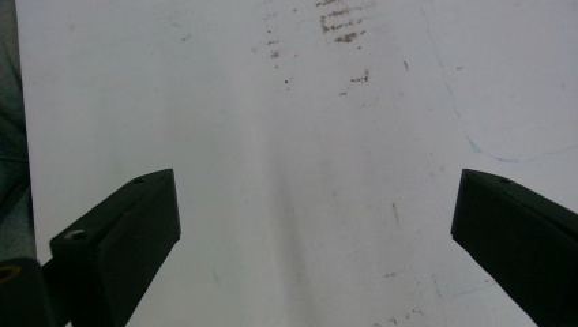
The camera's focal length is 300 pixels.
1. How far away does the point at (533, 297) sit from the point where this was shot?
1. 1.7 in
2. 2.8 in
2
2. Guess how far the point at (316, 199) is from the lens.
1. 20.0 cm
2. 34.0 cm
1
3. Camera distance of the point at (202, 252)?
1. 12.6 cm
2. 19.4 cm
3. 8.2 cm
2
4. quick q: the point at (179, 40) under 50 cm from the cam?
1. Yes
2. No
1
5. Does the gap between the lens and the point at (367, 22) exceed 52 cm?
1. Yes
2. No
2
